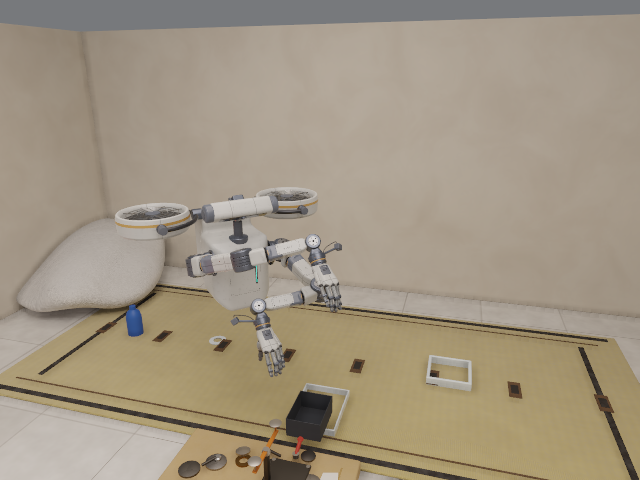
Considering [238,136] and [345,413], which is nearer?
[345,413]

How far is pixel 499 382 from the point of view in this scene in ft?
8.183

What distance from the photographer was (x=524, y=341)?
2.874 meters

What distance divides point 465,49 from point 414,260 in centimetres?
140.0

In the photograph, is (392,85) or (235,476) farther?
(392,85)

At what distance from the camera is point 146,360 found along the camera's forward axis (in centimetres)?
269.8

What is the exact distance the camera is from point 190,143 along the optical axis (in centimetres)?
365.7

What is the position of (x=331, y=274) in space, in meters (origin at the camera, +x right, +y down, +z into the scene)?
(0.041, 0.123, 1.761)

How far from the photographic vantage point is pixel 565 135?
2.959 m

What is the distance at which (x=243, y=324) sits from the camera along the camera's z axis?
3.082m

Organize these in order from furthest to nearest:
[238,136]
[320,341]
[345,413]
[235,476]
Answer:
[238,136] > [320,341] > [345,413] > [235,476]

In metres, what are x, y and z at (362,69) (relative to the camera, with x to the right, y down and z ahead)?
(0.273, -1.094, 3.160)

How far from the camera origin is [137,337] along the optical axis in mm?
2935

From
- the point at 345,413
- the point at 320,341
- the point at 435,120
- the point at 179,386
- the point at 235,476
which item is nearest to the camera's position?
the point at 235,476

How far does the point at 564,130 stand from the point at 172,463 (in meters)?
2.751

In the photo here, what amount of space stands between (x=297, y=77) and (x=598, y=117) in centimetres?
186.3

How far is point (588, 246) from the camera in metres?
3.119

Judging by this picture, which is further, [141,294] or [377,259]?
[377,259]

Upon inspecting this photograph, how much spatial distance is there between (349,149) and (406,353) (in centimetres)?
141.1

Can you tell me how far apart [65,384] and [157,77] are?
2191 mm

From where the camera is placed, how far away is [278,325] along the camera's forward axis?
306.8cm

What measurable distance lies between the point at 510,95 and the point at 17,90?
3.093 meters

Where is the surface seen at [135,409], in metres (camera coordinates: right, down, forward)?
(-0.864, 0.793, 2.304)
